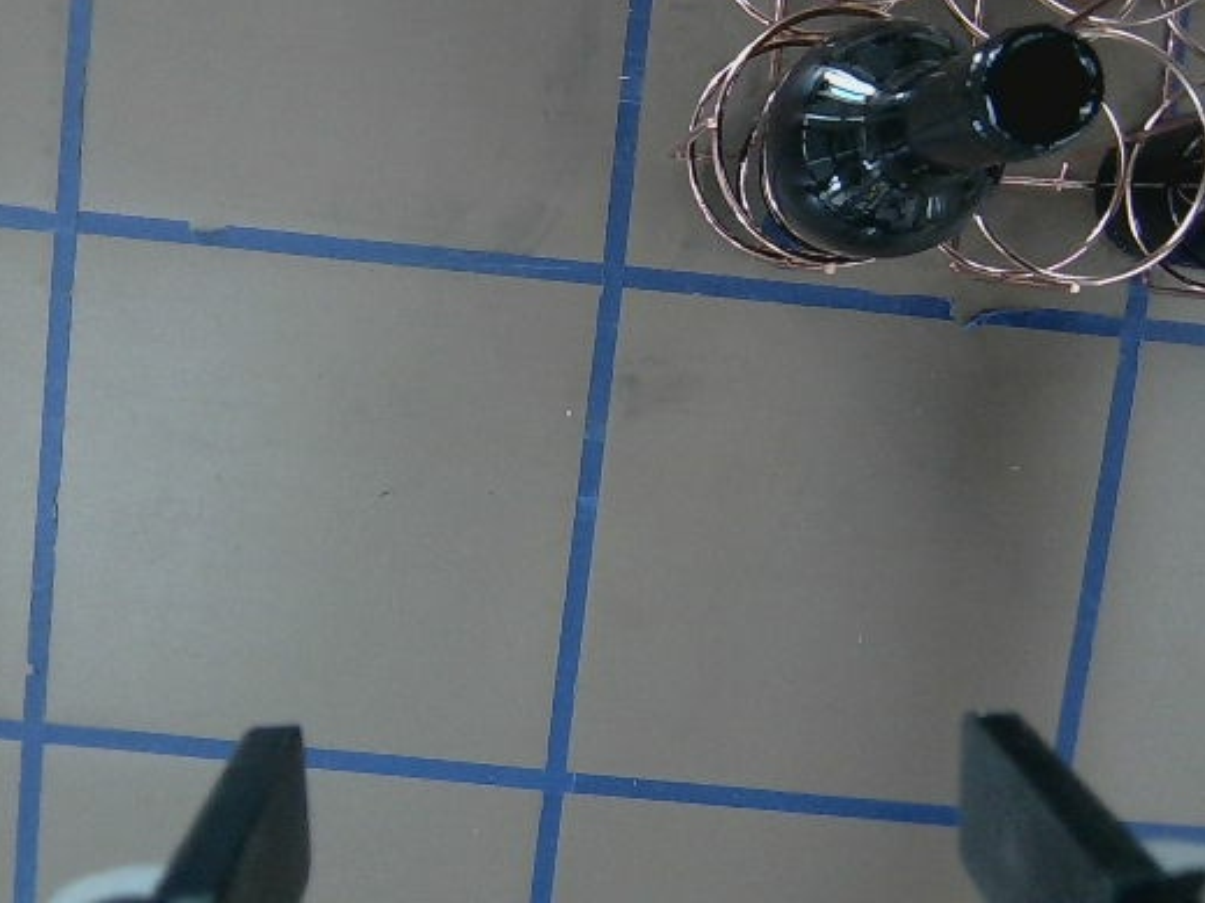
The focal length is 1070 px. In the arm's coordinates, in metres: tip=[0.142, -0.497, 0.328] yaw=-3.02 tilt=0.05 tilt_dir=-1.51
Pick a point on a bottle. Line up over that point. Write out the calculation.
Bottle: at (895, 124)
Where the gripper would land: (573, 440)
Offset right in the picture ≈ 0.080 m
Offset up in the picture ≈ 0.109 m
Picture right, in the arm's axes = (cos(yaw), sin(yaw)) = (cos(-3.02), sin(-3.02)) = (-0.993, -0.121)
Picture up, in the arm's axes = (-sin(yaw), cos(yaw)) = (0.121, -0.993)
Move = offset right × picture right + offset up × picture up = 0.080 × (-0.993, -0.121) + 0.109 × (0.121, -0.993) = (-0.066, -0.118) m
Target = tip + move = (0.142, -0.497) + (-0.066, -0.118) = (0.076, -0.615) m
Distance to move = √((-0.066)² + (-0.118)²) = 0.135 m
Lined up to begin with (within 0.02 m)? 0.135 ≥ 0.02, so no
